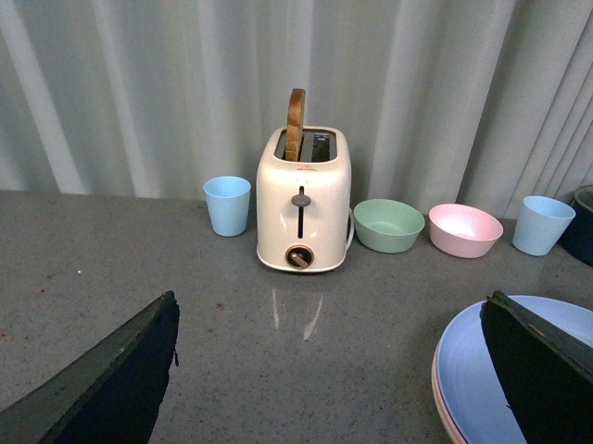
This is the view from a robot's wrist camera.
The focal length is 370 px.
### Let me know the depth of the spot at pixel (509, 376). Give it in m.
That's 0.089 meters.

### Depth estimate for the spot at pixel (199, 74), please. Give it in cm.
Somewhere near 61.3 centimeters.

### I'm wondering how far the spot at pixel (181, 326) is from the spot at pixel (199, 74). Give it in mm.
Around 409 millimeters, point to point.

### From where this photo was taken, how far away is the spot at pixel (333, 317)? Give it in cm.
48.4 centimeters from the camera.

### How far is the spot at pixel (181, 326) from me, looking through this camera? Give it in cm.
The depth is 46.2 centimeters.

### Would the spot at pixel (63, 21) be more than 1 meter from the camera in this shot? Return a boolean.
false

